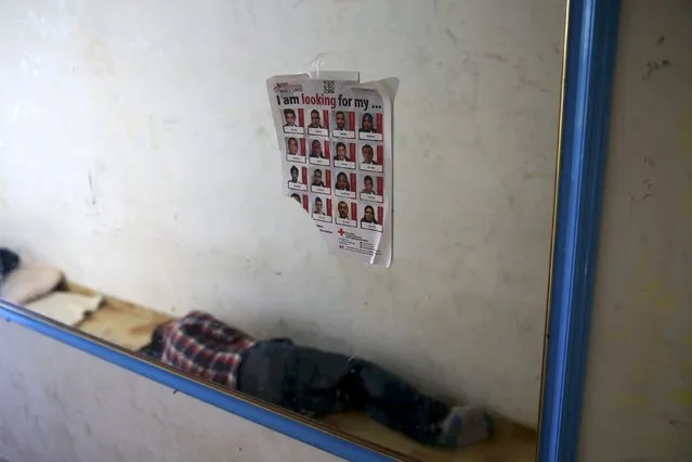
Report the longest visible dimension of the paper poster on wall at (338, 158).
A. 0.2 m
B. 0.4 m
B

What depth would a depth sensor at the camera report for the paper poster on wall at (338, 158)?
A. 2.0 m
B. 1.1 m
A

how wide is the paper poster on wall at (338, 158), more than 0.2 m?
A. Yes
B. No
A

